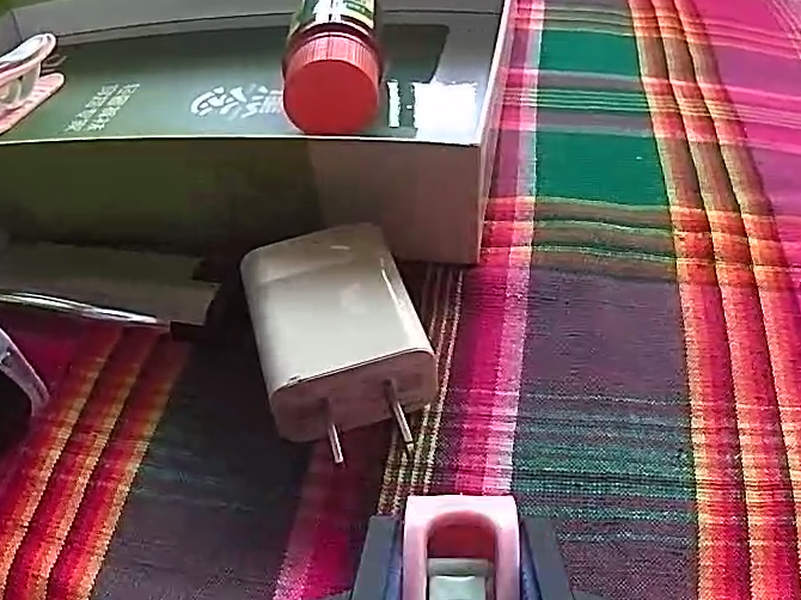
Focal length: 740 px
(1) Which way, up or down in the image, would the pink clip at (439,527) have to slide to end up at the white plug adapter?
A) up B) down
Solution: A
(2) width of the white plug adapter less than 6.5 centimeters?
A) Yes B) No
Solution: A
